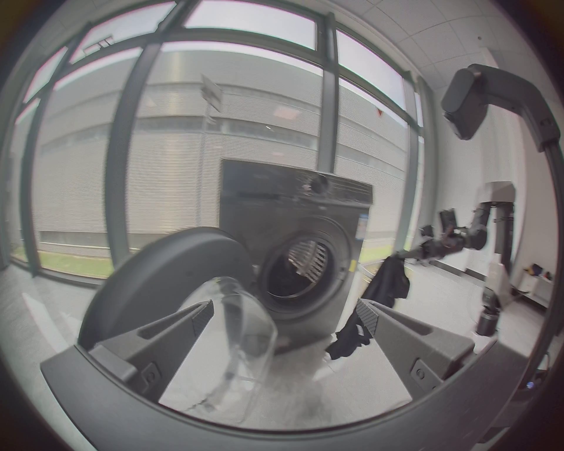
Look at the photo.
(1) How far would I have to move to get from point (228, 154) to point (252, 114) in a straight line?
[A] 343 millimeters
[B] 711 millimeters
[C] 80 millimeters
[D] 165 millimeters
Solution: A
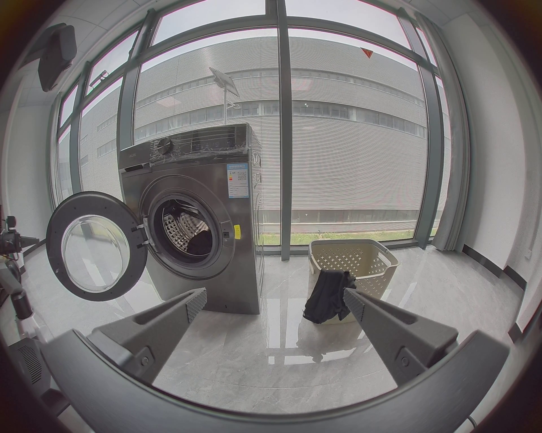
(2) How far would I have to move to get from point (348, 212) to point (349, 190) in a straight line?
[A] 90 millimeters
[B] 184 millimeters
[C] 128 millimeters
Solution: B
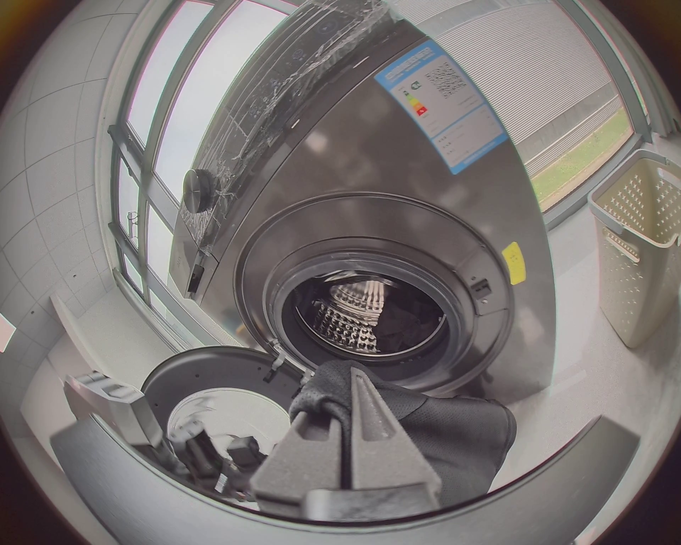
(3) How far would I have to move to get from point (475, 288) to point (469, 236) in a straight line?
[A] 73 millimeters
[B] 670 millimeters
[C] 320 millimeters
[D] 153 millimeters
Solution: A
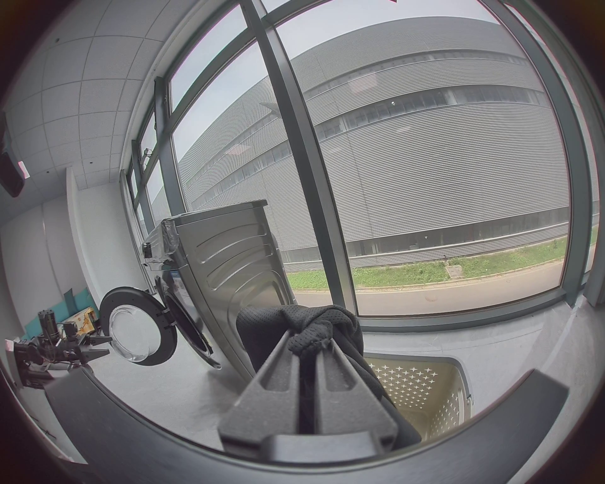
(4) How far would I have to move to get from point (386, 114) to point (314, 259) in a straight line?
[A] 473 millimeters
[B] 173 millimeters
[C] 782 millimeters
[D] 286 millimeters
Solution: C
